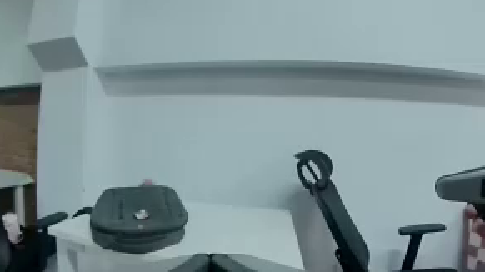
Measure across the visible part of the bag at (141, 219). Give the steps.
Actual size ≈ 30.6 cm
Endpoints: (90, 219), (187, 219)
Apparent size = 187 − 90 = 97 px
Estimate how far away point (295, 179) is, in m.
1.285
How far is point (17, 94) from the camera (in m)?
1.731
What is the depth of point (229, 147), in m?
1.367
